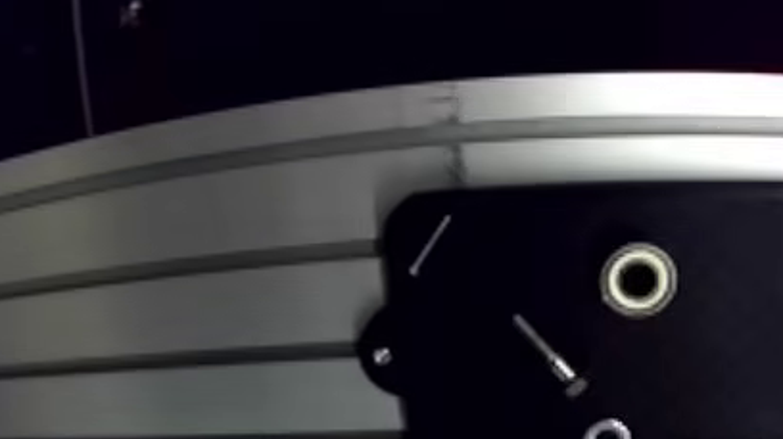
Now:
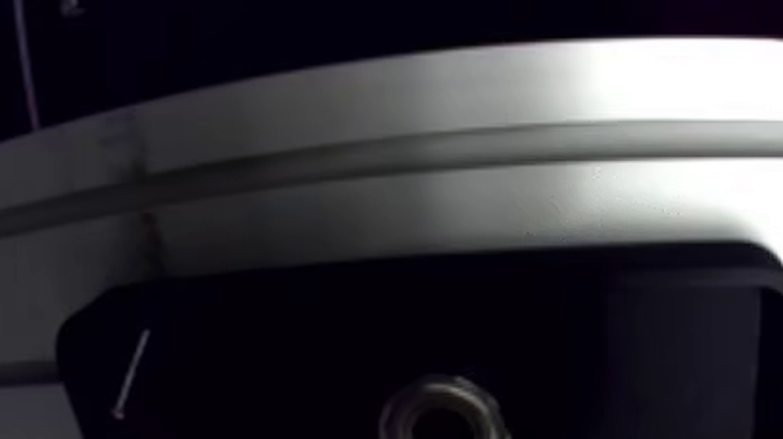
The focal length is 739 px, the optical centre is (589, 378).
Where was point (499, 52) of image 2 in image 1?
[681, 76]
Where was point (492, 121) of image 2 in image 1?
[675, 111]
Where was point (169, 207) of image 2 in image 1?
[474, 143]
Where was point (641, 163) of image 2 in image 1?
[749, 138]
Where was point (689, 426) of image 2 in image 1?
[770, 284]
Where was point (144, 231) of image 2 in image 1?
[453, 156]
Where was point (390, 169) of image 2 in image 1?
[614, 133]
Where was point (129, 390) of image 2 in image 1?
[426, 256]
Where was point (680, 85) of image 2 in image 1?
[770, 99]
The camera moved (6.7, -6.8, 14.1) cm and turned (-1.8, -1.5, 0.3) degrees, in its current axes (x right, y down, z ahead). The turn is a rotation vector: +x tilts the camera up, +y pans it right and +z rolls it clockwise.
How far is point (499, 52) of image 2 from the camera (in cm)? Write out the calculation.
Same point in image 1: (681, 76)
Lens distortion: too large to triangulate
Estimated depth: about 15.4 cm
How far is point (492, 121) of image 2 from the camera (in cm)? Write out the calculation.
Same point in image 1: (675, 111)
Lens distortion: too large to triangulate
Estimated depth: about 16.1 cm
